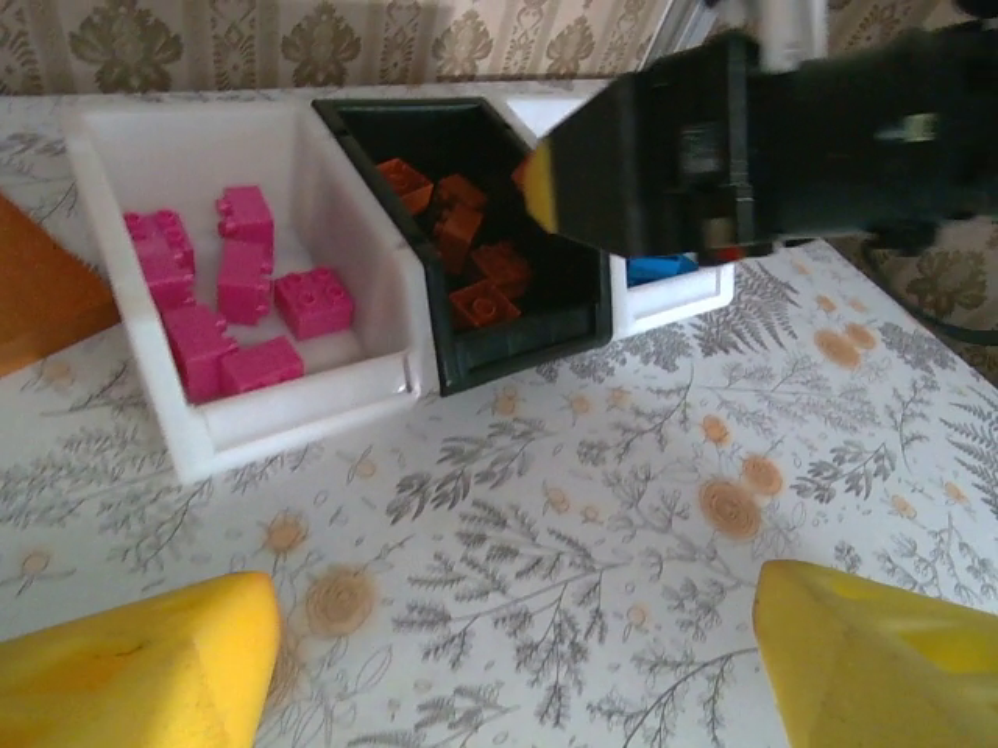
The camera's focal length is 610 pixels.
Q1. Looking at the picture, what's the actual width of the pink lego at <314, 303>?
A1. 0.04 m

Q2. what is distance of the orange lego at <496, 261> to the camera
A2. 0.39 m

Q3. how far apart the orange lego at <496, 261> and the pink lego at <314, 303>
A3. 0.12 m

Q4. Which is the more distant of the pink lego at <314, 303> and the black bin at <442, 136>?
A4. The black bin

